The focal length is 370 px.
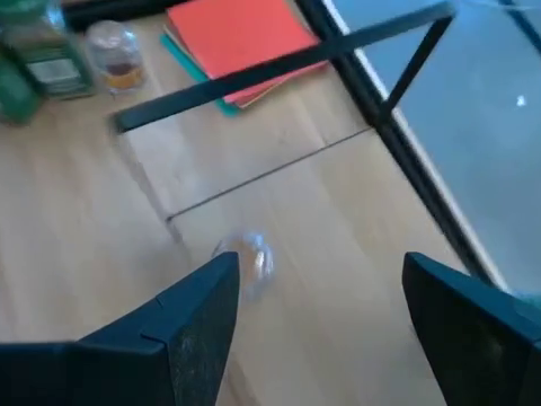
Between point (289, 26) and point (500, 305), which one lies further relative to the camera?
point (289, 26)

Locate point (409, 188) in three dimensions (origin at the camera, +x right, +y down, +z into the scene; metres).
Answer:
(0.122, -0.012, 0.313)

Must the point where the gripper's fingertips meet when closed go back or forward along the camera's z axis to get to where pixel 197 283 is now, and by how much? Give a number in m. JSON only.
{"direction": "back", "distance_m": 0.026}

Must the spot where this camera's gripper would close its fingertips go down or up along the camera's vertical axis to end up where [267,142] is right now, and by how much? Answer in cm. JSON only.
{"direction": "up", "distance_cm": 7.9}

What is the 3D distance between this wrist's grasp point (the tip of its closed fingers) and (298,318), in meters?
0.175

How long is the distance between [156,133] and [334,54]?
224 mm

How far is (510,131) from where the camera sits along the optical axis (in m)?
1.371

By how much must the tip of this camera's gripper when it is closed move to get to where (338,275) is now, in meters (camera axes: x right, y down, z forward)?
(0.038, 0.038, 0.175)

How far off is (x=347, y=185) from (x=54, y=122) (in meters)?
0.282

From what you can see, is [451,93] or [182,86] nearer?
[182,86]

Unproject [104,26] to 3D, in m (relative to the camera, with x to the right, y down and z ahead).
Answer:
(-0.148, -0.158, 0.332)

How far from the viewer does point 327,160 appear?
31.4 cm

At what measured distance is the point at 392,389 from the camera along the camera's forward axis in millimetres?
259

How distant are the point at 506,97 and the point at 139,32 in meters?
1.526

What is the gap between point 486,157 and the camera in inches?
52.09

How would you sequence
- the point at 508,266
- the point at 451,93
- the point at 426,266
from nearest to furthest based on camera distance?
the point at 426,266, the point at 508,266, the point at 451,93

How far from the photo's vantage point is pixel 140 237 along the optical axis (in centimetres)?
32.5

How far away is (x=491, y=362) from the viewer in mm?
64

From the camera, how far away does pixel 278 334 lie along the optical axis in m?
0.265

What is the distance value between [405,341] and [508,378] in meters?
0.231

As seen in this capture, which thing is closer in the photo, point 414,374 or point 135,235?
point 414,374

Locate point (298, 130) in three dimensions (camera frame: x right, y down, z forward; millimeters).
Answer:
(29, -75, 375)

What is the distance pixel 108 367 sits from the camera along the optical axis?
0.044m

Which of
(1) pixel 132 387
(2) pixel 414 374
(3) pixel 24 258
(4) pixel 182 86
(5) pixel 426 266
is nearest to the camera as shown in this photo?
(1) pixel 132 387

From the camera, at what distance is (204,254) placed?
28.0cm

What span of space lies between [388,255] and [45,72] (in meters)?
0.333

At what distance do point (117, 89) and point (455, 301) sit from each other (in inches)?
14.61
